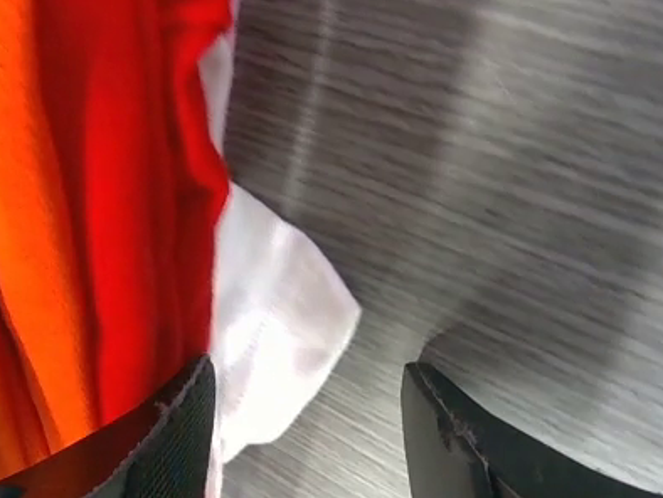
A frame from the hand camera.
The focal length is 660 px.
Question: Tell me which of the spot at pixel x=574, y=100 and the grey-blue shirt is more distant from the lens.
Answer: no grey-blue shirt in view

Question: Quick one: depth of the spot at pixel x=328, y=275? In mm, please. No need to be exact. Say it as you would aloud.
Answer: one hundred fifty-two millimetres

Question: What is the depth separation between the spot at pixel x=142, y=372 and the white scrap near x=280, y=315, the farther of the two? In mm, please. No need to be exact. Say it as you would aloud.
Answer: forty-three millimetres

